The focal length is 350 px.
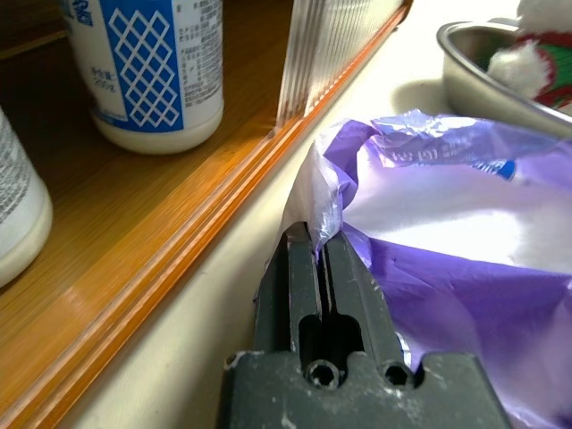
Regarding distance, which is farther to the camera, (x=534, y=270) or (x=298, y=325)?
(x=534, y=270)

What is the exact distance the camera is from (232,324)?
125 millimetres

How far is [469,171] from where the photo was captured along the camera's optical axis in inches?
5.42

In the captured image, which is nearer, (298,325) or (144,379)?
(298,325)

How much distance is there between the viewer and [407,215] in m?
0.133

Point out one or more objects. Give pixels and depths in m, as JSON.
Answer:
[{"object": "wrap", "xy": [325, 192], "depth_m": 0.094}, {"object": "toy", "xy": [535, 54], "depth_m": 0.196}]

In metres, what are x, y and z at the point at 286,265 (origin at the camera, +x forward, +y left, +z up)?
(0.083, 0.000, -0.012)

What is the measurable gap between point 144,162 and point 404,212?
11.2cm

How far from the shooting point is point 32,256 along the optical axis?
0.371ft

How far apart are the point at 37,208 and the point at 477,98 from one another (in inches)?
9.39

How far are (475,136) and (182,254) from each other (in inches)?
4.39

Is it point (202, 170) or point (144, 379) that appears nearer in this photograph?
point (144, 379)

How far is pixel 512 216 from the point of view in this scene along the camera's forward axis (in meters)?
0.137

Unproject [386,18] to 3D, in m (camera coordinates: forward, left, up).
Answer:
(0.271, -0.078, 0.154)

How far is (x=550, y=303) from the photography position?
0.355ft

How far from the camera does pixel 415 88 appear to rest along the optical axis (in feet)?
0.870

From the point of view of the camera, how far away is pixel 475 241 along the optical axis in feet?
0.449
